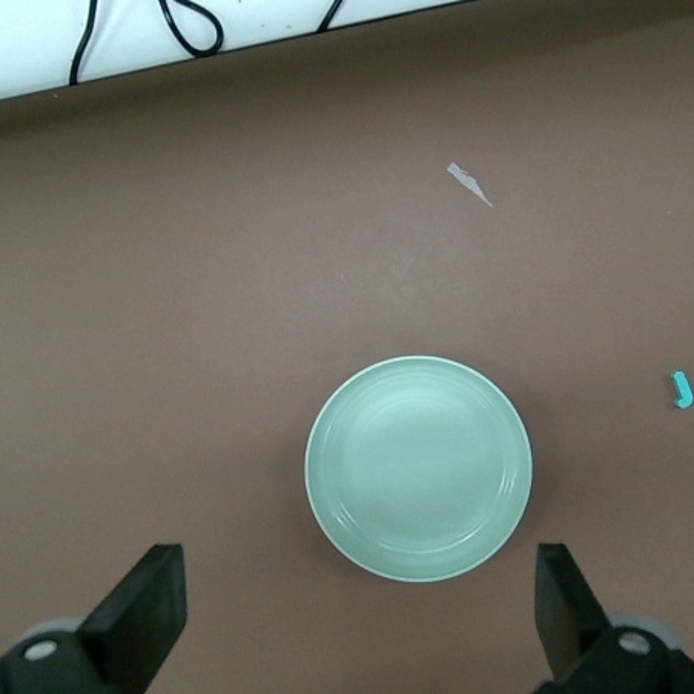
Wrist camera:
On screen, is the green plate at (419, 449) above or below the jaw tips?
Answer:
Above.
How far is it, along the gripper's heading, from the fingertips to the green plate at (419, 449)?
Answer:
Roughly 37.0 centimetres.
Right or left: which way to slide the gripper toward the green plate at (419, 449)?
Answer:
Right.
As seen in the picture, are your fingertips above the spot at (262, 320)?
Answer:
No.
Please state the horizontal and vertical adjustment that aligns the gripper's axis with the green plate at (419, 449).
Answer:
Right by 2.8 centimetres, down by 7.7 centimetres.
